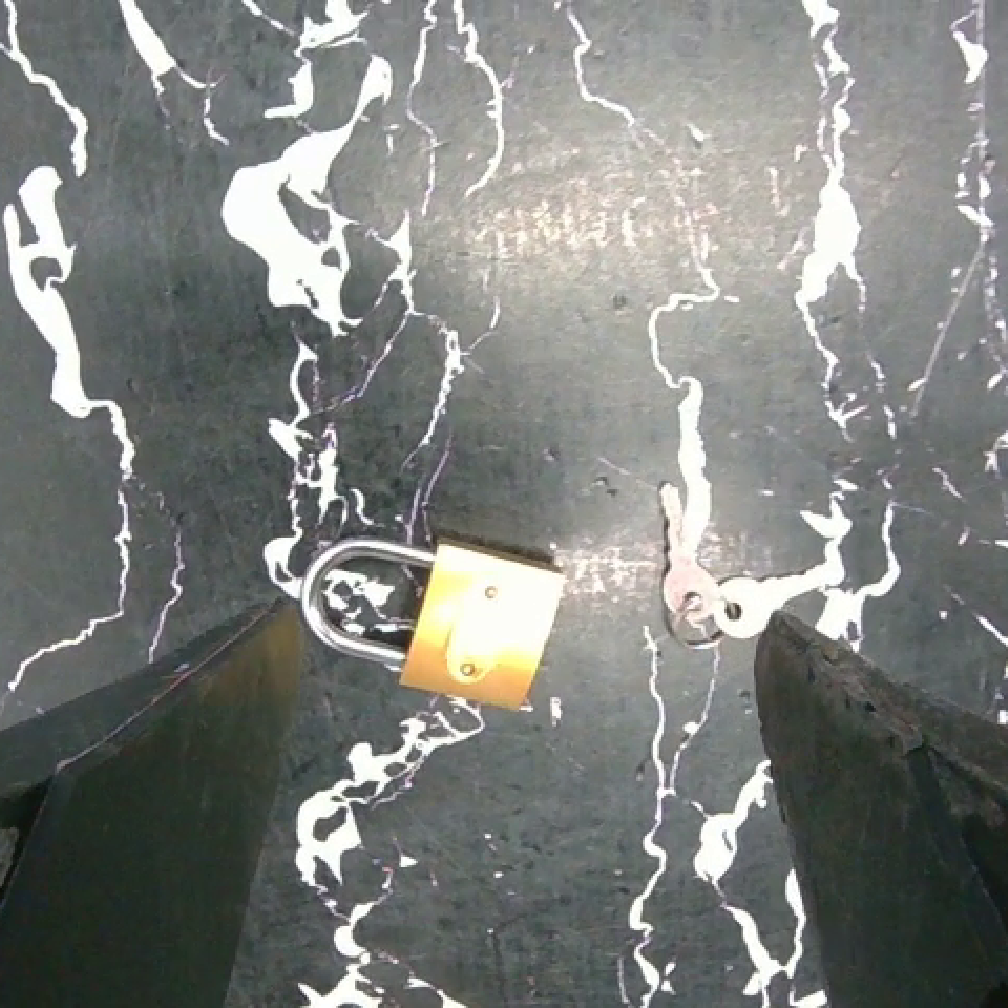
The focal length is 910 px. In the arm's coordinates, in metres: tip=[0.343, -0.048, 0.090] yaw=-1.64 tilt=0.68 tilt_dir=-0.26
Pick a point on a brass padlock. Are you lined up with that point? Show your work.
Brass padlock: at (494, 593)
Spot straight below the gripper: (478, 521)
Offset right in the image ≈ 0.002 m
Offset up in the image ≈ -0.015 m
Image right, in the arm's axes = (cos(yaw), sin(yaw)) = (cos(-1.64), sin(-1.64)) = (-0.069, -0.998)
Image up, in the arm's axes = (-sin(yaw), cos(yaw)) = (0.998, -0.069)
Move = offset right × image right + offset up × image up = 0.002 × (-0.069, -0.998) + (-0.015) × (0.998, -0.069) = (-0.015, -0.001) m
Goal = tip + move = (0.343, -0.048) + (-0.015, -0.001) = (0.328, -0.049) m
Distance to move = √((-0.015)² + (-0.001)²) = 0.015 m
Lined up (within 0.02 m)? 0.015 < 0.02, so yes
